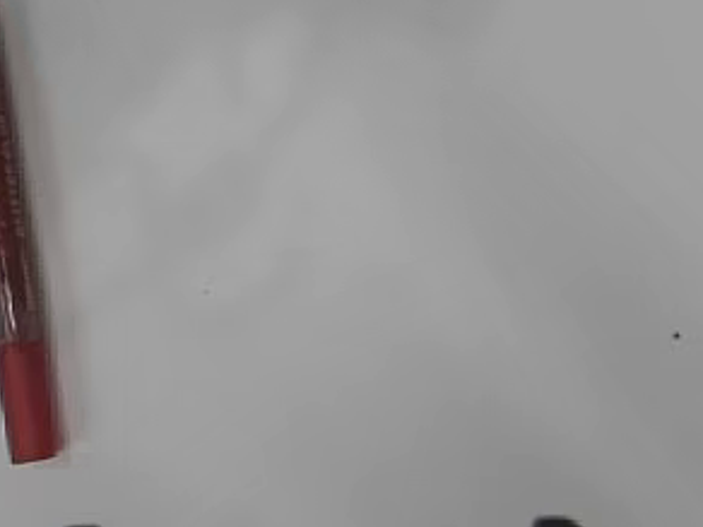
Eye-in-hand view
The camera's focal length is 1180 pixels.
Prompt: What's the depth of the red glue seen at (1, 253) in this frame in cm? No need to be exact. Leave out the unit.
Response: 32

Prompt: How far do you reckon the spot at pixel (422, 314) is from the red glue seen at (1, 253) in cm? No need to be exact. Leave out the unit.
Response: 11

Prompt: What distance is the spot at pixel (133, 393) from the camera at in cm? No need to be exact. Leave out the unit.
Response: 32

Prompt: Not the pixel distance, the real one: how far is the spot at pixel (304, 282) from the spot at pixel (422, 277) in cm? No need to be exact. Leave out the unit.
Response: 3

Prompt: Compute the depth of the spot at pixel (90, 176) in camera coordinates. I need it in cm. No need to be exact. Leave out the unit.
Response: 33

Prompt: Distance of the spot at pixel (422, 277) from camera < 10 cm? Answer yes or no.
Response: No

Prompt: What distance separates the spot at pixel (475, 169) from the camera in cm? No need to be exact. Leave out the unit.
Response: 31

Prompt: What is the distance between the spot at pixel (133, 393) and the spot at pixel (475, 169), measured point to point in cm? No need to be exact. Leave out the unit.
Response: 11

